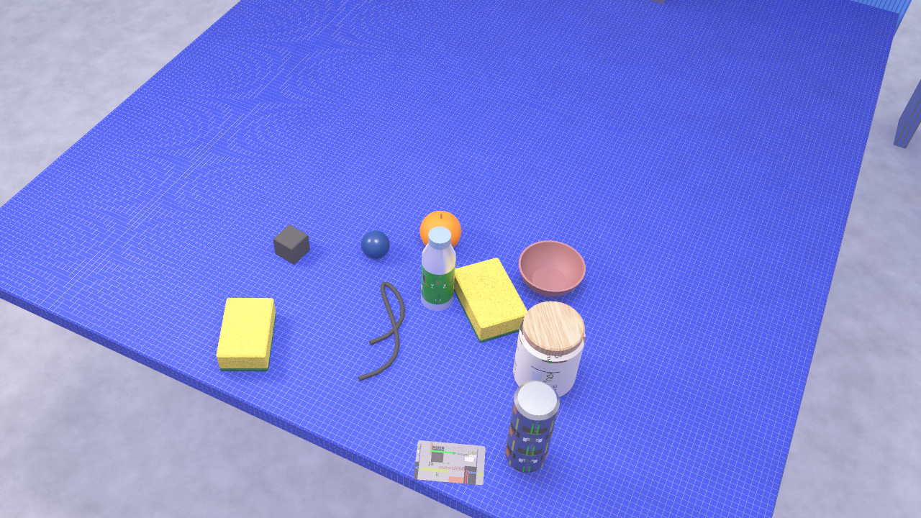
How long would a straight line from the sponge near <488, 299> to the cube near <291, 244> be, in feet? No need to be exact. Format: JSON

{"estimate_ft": 1}

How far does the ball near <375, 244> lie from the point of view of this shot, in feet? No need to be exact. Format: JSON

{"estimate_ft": 4}

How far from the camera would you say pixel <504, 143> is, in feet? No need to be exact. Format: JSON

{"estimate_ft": 5}

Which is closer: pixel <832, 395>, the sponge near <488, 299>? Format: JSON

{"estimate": "sponge near <488, 299>"}

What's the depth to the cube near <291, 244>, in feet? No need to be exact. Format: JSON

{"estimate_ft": 4}

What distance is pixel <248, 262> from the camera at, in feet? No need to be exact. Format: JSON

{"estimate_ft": 4}

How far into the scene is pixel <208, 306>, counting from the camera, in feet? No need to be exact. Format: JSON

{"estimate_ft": 4}

